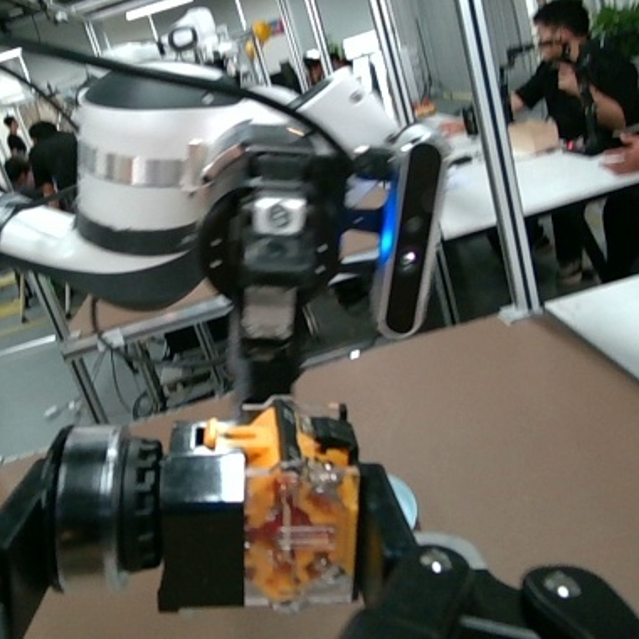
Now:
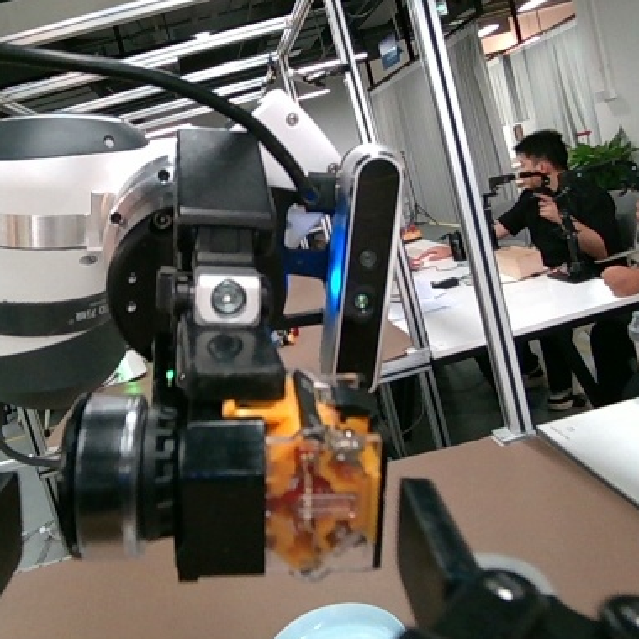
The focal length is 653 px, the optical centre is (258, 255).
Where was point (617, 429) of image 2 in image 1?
[623, 306]
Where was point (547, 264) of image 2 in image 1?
[563, 137]
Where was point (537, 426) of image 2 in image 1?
[544, 304]
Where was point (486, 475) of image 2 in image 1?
[492, 352]
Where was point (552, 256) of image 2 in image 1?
[568, 129]
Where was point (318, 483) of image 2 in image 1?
moved
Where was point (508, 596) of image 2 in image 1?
on the gripper
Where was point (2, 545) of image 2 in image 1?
on the gripper
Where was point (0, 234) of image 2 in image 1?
moved
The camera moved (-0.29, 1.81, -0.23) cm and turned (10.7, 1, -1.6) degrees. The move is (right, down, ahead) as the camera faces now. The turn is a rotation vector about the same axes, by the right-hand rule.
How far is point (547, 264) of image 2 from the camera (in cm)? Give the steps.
Same point in image 1: (563, 137)
Lens distortion: small
Corrected for the turn = (563, 137) rotated by (-10.7, -1, 1.6) degrees = (546, 269)
Disparity in y = 269 - 264 = 5 px, too small to triangulate
Depth: about 258.5 cm
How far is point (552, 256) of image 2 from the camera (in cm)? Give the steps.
Same point in image 1: (568, 129)
Lens distortion: small
Corrected for the turn = (568, 129) rotated by (-10.7, -1, 1.6) degrees = (551, 261)
Disparity in y = 261 - 256 = 5 px, too small to triangulate
Depth: about 262.8 cm
